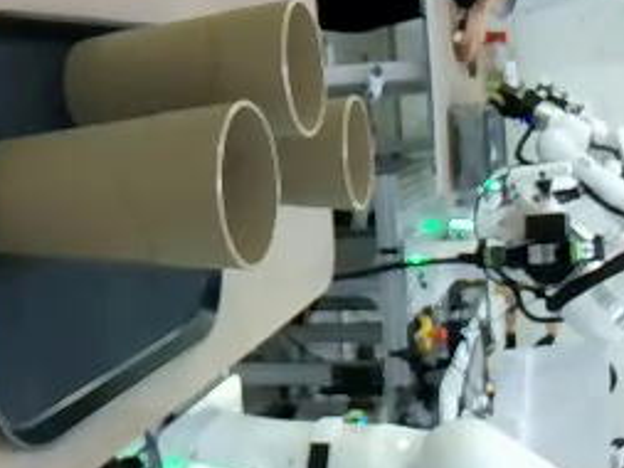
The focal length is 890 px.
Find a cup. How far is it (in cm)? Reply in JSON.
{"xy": [252, 55], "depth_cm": 51.8}
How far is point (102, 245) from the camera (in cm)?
45.3
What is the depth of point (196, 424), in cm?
105.5
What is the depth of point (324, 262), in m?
1.150
